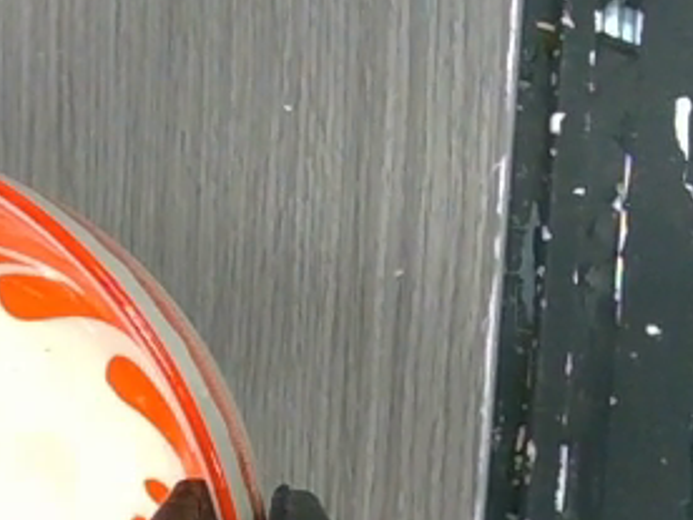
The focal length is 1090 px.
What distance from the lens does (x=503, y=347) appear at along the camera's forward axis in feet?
0.911

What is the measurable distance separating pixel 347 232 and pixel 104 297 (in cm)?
16.2

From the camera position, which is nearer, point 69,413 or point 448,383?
point 69,413

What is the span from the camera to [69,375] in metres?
0.171

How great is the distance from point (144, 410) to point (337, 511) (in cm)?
13.2

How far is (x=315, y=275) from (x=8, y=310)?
13.0 cm

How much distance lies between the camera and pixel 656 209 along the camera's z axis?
26.8cm

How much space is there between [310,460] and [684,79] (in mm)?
133

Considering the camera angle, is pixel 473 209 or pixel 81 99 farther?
pixel 81 99

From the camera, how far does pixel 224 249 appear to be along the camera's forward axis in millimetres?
297

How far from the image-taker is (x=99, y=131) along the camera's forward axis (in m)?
0.307

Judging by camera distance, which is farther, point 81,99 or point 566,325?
point 81,99

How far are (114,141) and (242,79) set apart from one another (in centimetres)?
4.1

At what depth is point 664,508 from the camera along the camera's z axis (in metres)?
0.265

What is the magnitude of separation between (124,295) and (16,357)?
0.172ft

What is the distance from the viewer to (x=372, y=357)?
0.286 metres

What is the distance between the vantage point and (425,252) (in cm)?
28.3

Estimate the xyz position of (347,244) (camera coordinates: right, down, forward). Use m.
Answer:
(0.000, -0.003, 0.288)

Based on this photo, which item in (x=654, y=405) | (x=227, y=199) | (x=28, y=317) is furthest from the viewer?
(x=227, y=199)

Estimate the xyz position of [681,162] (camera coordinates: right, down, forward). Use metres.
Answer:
(0.078, -0.022, 0.267)

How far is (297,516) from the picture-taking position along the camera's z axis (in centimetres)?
11.9

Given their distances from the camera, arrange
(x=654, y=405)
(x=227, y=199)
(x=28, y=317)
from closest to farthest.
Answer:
(x=28, y=317), (x=654, y=405), (x=227, y=199)

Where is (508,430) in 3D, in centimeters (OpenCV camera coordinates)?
(4.1, 4.4, 27.7)
